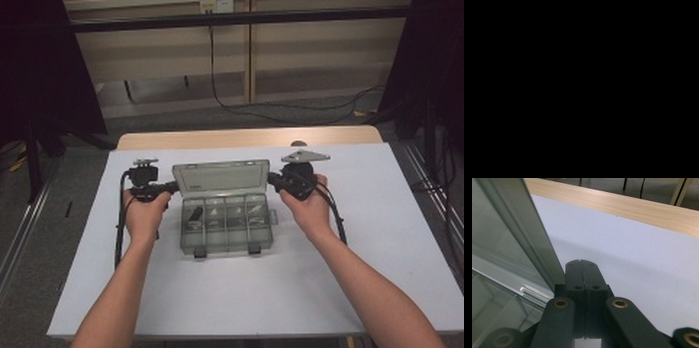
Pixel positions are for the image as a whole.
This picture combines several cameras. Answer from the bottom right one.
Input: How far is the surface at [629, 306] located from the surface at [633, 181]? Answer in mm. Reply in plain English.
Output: The distance from the surface at [629, 306] to the surface at [633, 181] is 1965 mm.
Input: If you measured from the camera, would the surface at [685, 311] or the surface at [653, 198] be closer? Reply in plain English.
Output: The nearer to the camera, of the surface at [685, 311] and the surface at [653, 198], is the surface at [685, 311].
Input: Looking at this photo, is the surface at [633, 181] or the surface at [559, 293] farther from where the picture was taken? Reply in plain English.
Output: Looking at the surface at [633, 181] and the surface at [559, 293], the one further back is the surface at [633, 181].
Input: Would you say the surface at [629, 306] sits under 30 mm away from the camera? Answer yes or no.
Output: No
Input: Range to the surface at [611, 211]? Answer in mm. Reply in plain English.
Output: The image puts the surface at [611, 211] at a depth of 339 mm.
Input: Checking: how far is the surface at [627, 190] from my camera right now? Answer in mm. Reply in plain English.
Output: From where the picture was taken, the surface at [627, 190] is about 1696 mm away.
